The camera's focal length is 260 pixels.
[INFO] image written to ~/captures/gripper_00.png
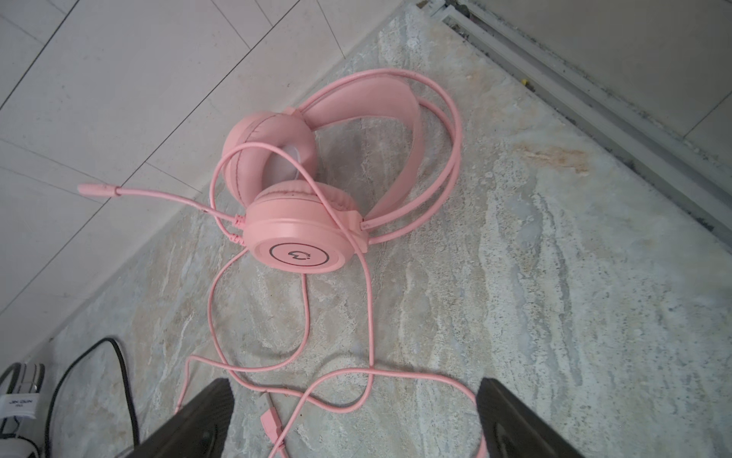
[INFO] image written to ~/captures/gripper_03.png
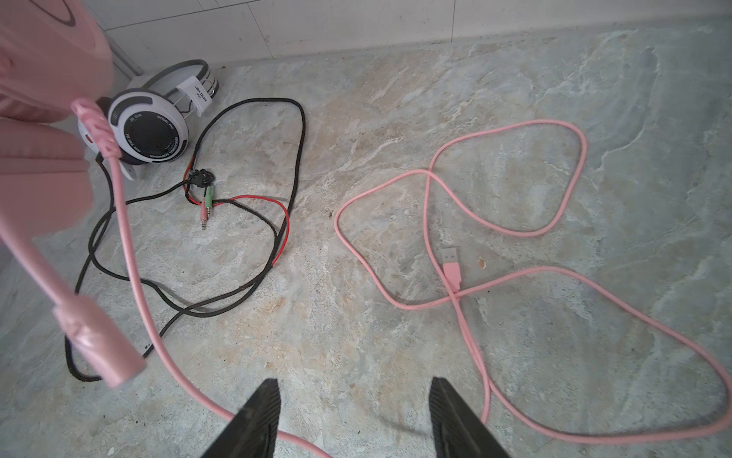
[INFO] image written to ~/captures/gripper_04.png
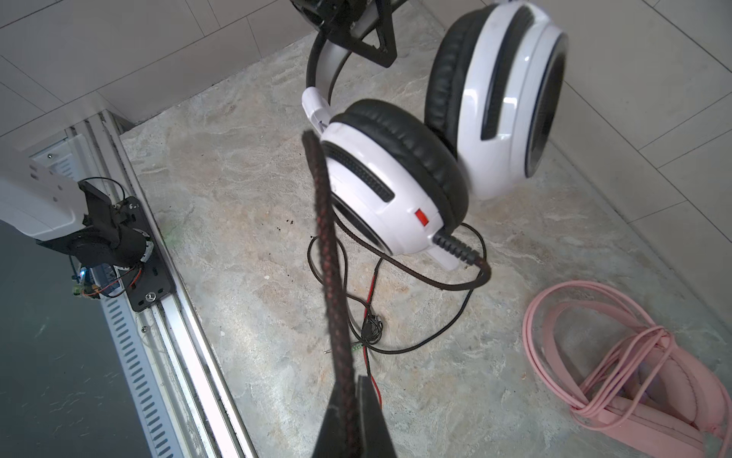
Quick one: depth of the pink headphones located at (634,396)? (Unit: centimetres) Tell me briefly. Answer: Estimated at 33.0 centimetres.
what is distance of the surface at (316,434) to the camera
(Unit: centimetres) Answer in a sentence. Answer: It's about 39.1 centimetres away.
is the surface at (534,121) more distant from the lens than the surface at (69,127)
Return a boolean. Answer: false
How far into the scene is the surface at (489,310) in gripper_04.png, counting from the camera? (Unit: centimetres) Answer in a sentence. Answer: It's roughly 43.0 centimetres from the lens.
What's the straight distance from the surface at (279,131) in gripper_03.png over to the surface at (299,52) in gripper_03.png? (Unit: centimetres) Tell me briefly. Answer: Around 19.3 centimetres, point to point.
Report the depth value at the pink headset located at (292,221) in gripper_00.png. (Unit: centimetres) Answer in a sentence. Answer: The depth is 18.8 centimetres.
